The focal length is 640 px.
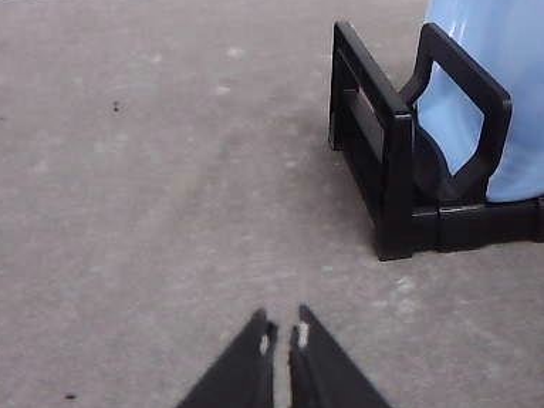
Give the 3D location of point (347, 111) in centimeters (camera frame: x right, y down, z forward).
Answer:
(4.4, -5.4, 37.5)

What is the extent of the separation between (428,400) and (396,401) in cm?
1.2

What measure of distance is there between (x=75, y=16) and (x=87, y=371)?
0.45 metres

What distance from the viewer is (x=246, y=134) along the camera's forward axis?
1.383 ft

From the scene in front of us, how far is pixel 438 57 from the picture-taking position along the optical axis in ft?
1.16

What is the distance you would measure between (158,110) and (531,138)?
24.8 cm

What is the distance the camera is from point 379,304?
292 millimetres

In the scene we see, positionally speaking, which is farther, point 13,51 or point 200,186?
point 13,51

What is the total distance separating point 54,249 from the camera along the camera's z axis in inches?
12.93

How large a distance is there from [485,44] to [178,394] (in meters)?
0.27

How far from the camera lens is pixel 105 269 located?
12.40 inches

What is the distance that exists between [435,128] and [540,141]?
0.07 meters

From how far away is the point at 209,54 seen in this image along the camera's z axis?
0.54 m

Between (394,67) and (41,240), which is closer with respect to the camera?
(41,240)

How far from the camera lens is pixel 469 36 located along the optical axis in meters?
0.39

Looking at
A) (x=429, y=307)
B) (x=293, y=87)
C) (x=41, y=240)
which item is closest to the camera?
(x=429, y=307)

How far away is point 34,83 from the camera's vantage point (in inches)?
19.39

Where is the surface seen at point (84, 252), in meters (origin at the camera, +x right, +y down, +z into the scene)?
(-0.094, 0.024, 0.326)

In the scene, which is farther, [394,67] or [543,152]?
[394,67]

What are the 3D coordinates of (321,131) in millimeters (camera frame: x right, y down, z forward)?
(33, -48, 424)

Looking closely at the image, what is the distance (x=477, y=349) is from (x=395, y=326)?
0.04 meters

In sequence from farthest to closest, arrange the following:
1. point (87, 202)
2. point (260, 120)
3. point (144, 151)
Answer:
1. point (260, 120)
2. point (144, 151)
3. point (87, 202)

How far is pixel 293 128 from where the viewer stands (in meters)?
0.43
